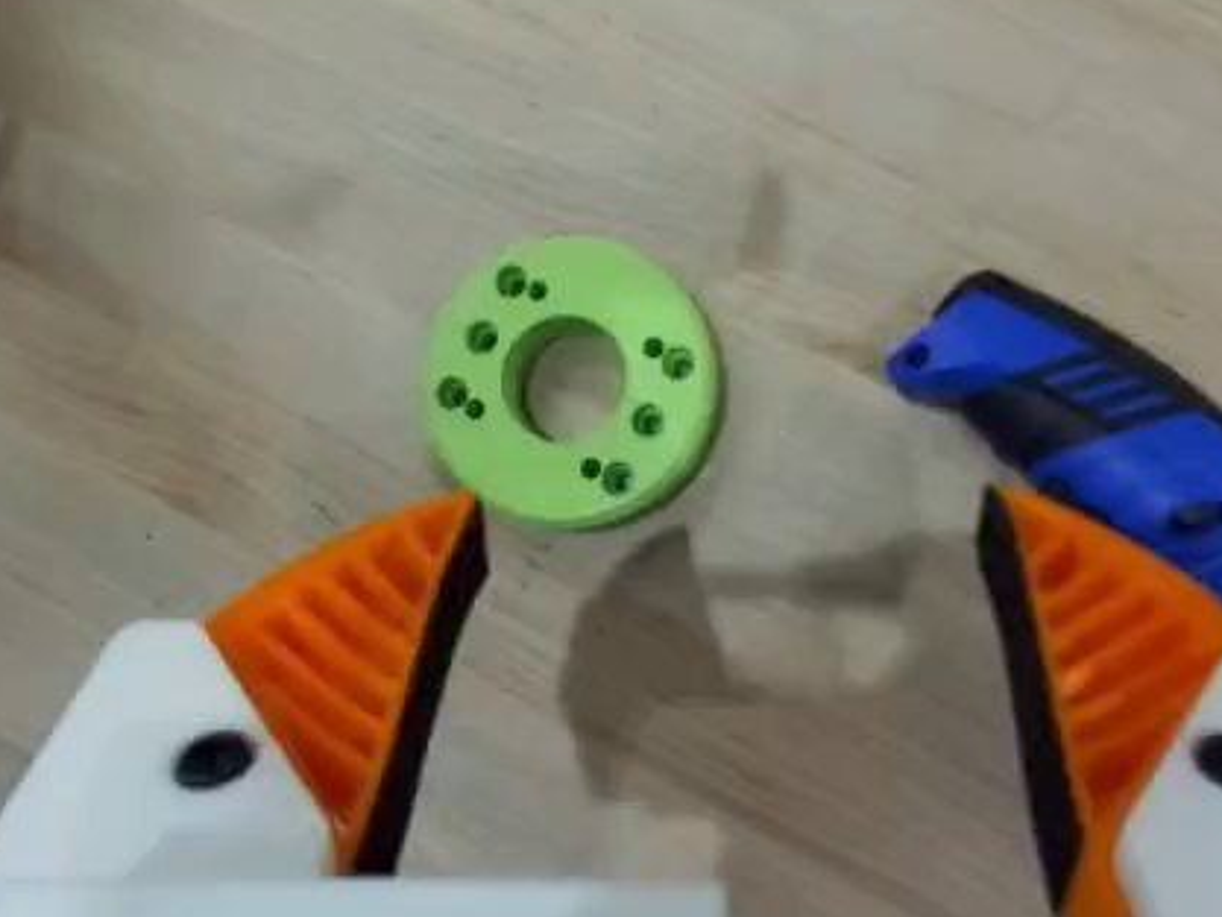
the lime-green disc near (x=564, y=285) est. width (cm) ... 8.9
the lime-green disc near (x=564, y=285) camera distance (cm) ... 32.1
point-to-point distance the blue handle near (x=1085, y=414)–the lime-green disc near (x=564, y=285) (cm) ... 15.3
